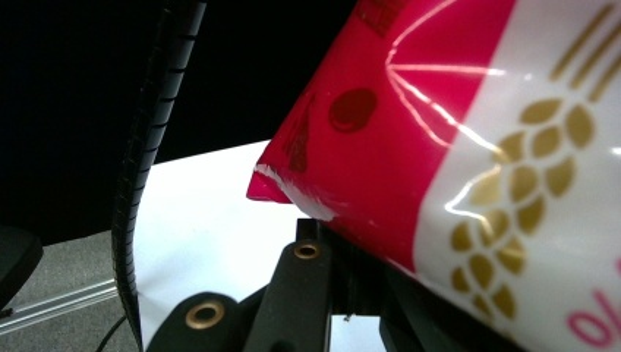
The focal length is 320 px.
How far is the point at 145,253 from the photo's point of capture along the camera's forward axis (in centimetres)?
25.8

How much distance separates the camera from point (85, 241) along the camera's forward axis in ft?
3.999

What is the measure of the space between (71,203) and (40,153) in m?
0.186

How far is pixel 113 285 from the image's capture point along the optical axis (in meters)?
1.041

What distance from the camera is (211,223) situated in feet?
0.944

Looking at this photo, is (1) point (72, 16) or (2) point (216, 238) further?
(1) point (72, 16)

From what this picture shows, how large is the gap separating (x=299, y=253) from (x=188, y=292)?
179mm

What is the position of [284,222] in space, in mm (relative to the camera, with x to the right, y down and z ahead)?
(-23, 42, 287)

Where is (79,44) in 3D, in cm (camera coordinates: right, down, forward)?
(-50.5, -28.7, 69.3)

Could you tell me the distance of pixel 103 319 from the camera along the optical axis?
36.89 inches

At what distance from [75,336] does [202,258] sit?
0.944 meters

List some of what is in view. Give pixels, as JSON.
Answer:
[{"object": "bag", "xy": [470, 140]}]

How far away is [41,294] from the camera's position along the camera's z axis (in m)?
1.022

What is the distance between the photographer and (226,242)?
0.266m

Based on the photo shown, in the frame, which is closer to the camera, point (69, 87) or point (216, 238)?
point (216, 238)

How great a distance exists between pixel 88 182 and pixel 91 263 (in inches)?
14.96

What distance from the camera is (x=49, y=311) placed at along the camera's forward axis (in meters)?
0.964

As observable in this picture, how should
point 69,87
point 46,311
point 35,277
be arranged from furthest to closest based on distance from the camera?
1. point 35,277
2. point 46,311
3. point 69,87
